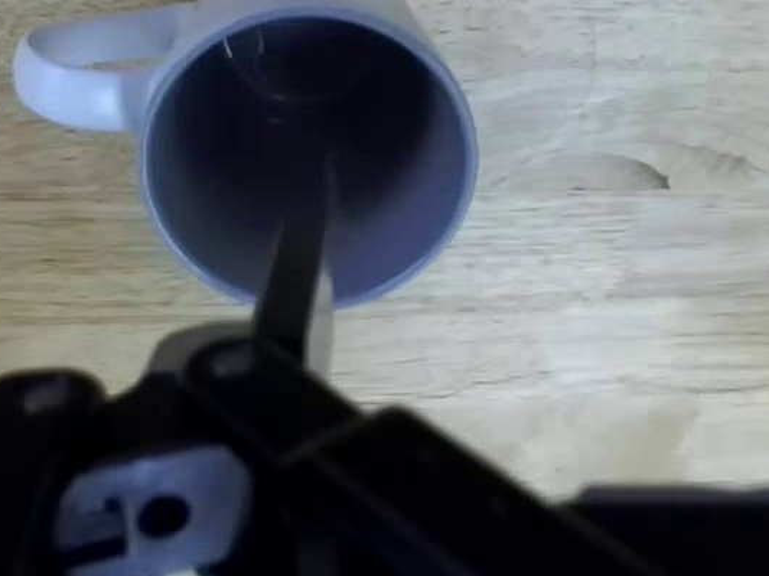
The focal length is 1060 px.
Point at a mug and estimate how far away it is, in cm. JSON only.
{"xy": [310, 91], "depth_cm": 38.1}
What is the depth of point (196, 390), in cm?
11.1
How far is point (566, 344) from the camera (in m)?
0.452
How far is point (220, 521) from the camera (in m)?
0.117
